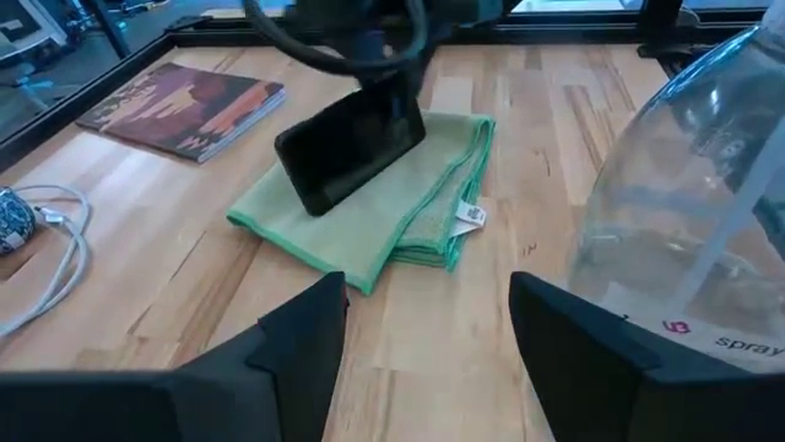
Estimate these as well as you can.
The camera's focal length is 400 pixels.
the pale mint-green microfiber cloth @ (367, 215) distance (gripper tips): 22.7 centimetres
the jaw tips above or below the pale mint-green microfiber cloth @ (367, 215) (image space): below
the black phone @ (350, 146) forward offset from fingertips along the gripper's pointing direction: 23.9 centimetres
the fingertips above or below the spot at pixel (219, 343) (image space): above
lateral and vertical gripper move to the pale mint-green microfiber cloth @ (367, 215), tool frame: 3.5 centimetres to the left, 5.1 centimetres down
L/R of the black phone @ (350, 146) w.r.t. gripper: left
